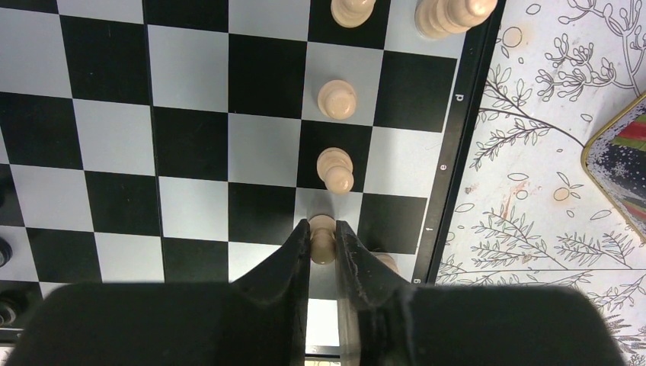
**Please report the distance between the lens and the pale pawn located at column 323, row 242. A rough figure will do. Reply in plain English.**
The photo places the pale pawn located at column 323, row 242 at a depth of 138 millimeters.

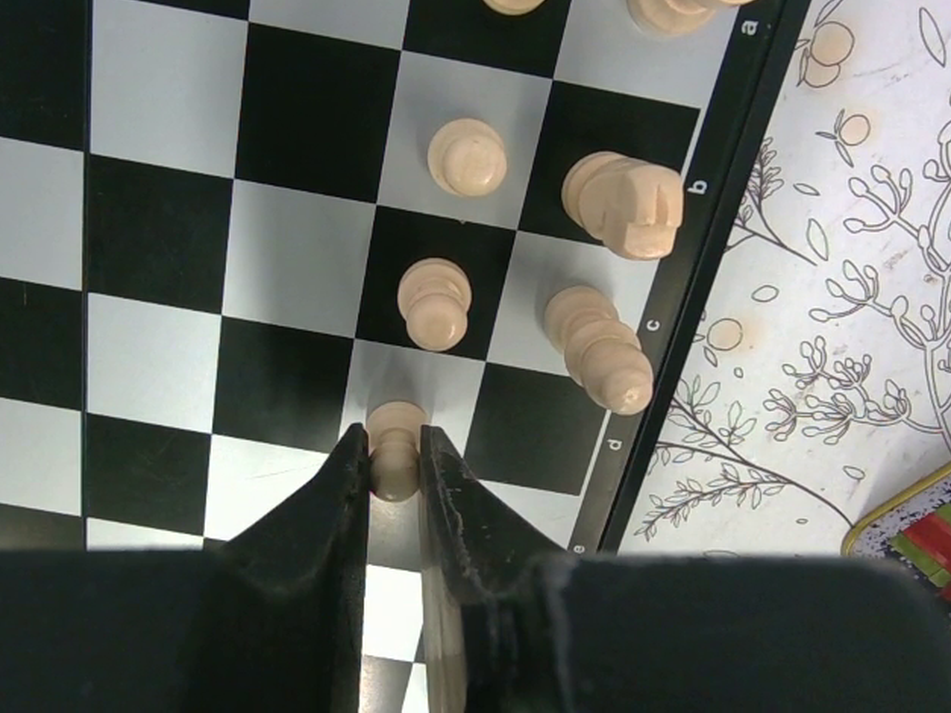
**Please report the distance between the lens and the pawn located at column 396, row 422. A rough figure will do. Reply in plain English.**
The photo places the pawn located at column 396, row 422 at a depth of 152 millimeters.

